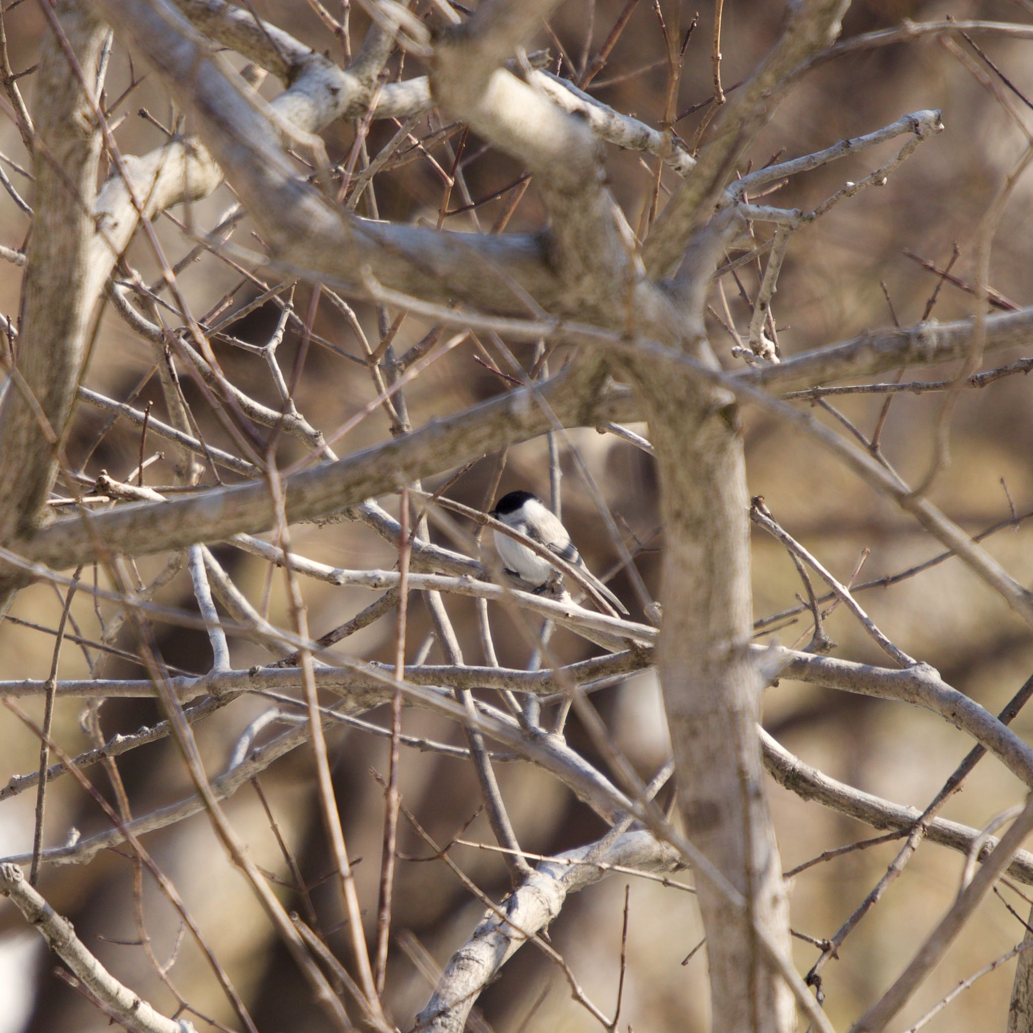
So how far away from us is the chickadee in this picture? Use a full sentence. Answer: The z-distance from the camera to the chickadee is 95.5 centimetres.
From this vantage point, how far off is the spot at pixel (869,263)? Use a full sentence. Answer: The spot at pixel (869,263) has a depth from the camera of 118.8 centimetres.
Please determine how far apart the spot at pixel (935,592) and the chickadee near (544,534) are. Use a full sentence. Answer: The segment joining the spot at pixel (935,592) and the chickadee near (544,534) has a length of 47.8 centimetres.
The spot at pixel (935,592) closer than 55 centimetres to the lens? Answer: nope
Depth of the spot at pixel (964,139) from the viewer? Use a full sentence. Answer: The spot at pixel (964,139) has a depth from the camera of 116.3 centimetres.
